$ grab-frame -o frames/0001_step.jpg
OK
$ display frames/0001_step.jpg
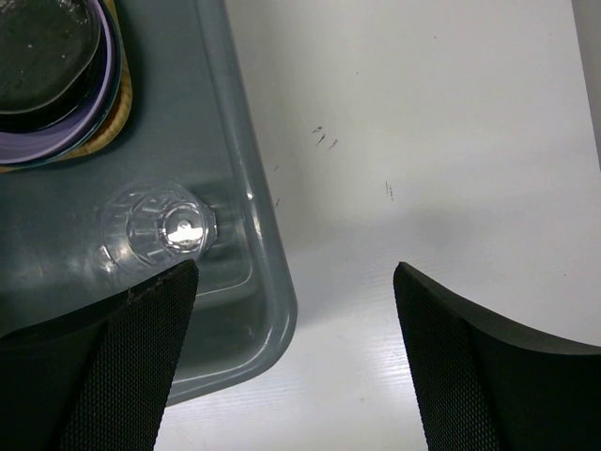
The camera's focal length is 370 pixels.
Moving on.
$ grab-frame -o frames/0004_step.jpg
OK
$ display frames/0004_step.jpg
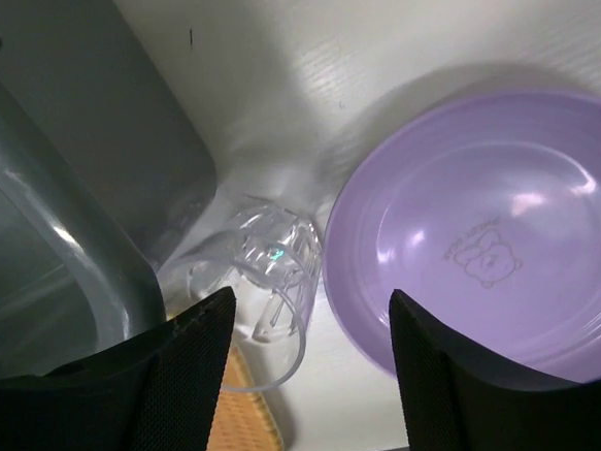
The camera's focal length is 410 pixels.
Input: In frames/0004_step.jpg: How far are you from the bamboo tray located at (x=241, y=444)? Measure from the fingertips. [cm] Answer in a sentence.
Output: Distance from the claw tips to the bamboo tray located at (x=241, y=444) is estimated at 26.4 cm.
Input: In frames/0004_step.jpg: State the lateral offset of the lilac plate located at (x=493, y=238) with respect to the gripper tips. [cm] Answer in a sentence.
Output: In the left-right direction, the lilac plate located at (x=493, y=238) is displaced from the claw by 10.4 cm right.
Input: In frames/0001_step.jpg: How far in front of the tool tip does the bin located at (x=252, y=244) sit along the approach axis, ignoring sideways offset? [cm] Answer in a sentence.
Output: Moving straight along its axis, the tool tip reaches the level of the bin located at (x=252, y=244) after 6.4 cm.
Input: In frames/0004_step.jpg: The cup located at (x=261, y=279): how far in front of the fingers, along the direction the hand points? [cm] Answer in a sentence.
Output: Along the gripper's pointing direction, the cup located at (x=261, y=279) lies ahead of the fingertips by 8.6 cm.
